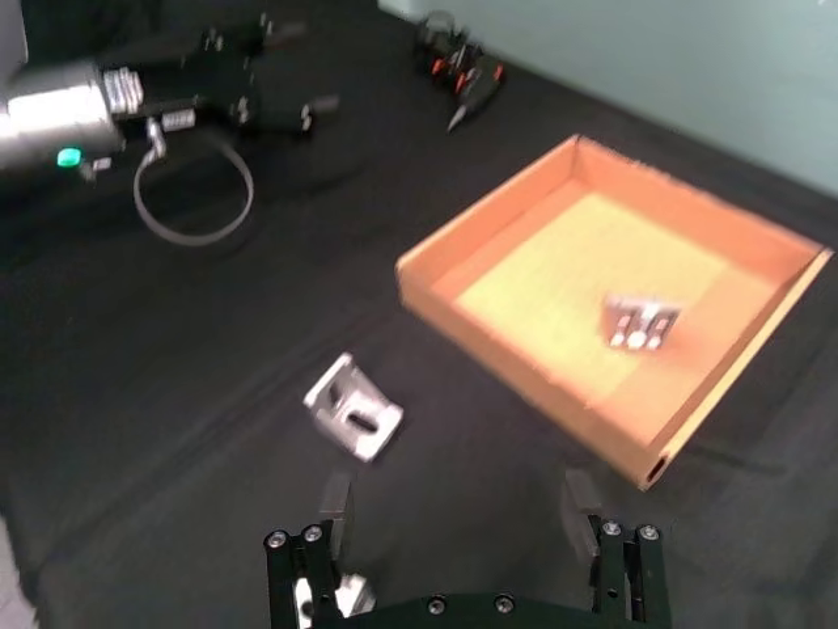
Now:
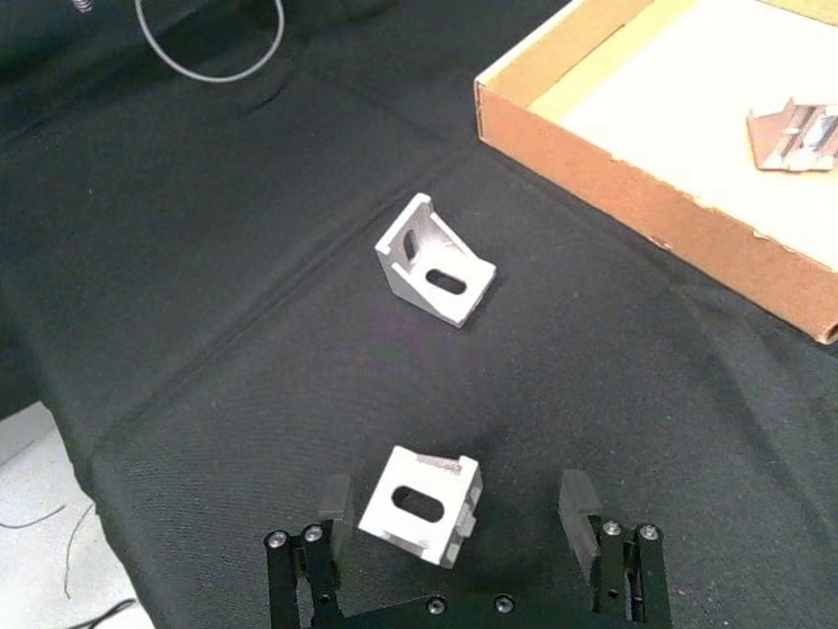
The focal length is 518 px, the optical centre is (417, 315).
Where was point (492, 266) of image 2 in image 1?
[401, 410]
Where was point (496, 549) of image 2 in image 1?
out of view
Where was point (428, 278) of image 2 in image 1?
[348, 421]
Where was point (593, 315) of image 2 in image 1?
[476, 455]
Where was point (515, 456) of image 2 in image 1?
[405, 575]
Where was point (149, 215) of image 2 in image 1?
[119, 347]
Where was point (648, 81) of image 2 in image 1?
[534, 263]
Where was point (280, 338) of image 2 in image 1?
[222, 465]
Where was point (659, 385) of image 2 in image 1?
[521, 517]
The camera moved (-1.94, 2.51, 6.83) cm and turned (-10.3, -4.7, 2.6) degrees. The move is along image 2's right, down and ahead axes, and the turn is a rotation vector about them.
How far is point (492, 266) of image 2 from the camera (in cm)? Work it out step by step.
Match in image 1: (401, 410)
Lens distortion: small
Without the rotation = (401, 410) rotated by (10.3, 4.7, -2.6) degrees = (446, 316)
Shift in y = 316 − 266 = 50 px
Pixels from centre = 316 − 315 = 1 px
Depth = (focal length × move down − pixels from centre × move ahead) ÷ shift = (518 × 2.51 − 1 × 6.83) ÷ 50 = (1300.18 − 6.83) ÷ 50 = 1293.35 ÷ 50 = 25.9 cm
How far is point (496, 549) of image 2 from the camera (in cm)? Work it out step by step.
Match in image 1: out of view, so can't triangulate
Depth ≈ 19.7 cm
